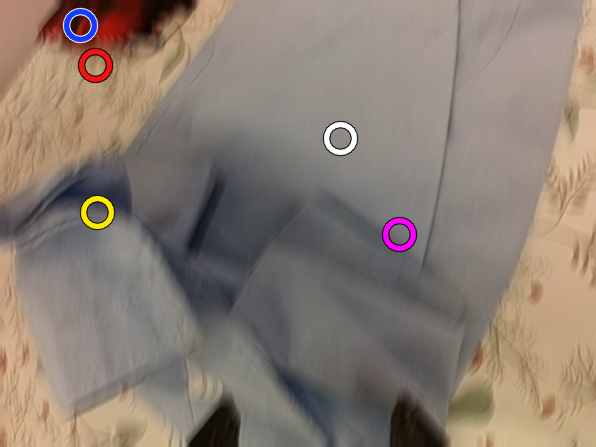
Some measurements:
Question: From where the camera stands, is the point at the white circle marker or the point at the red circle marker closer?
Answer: The point at the white circle marker.

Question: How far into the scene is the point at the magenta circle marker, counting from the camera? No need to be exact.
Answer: Roughly 17 cm.

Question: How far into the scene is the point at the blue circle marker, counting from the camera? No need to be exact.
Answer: Roughly 30 cm.

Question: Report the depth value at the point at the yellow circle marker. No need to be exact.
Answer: Roughly 12 cm.

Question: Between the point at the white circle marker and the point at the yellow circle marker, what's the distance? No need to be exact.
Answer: Roughly 13 cm.

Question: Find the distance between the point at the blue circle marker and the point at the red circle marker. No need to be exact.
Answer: Roughly 5 cm.

